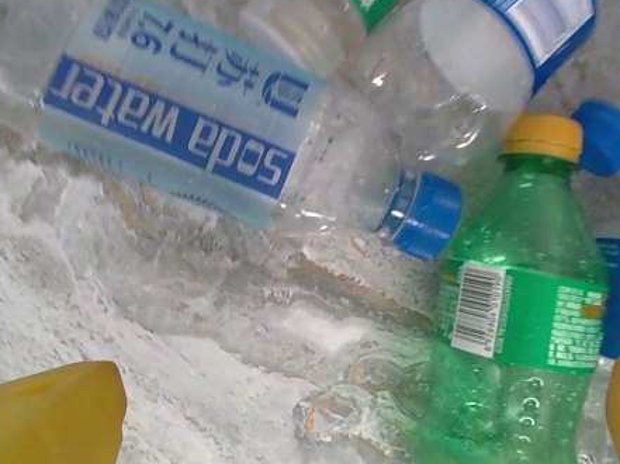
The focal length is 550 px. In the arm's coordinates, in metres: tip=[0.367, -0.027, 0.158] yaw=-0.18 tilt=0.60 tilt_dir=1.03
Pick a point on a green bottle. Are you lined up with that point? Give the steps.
Green bottle: at (518, 324)
Spot straight below the gripper: (284, 305)
Error right in the picture ≈ 0.074 m
Error up in the picture ≈ -0.003 m
Picture right, in the arm's axes = (cos(yaw), sin(yaw)) = (cos(-0.18), sin(-0.18)) = (0.984, -0.179)
Picture up, in the arm's axes = (-sin(yaw), cos(yaw)) = (0.179, 0.984)
Move = error right × picture right + error up × picture up = 0.074 × (0.984, -0.179) + (-0.003) × (0.179, 0.984) = (0.072, -0.016) m
Goal = tip + move = (0.367, -0.027) + (0.072, -0.016) = (0.439, -0.043) m
Length of the move = √(0.072² + (-0.016)²) = 0.074 m
Lined up (within 0.02 m)? 0.074 ≥ 0.02, so no
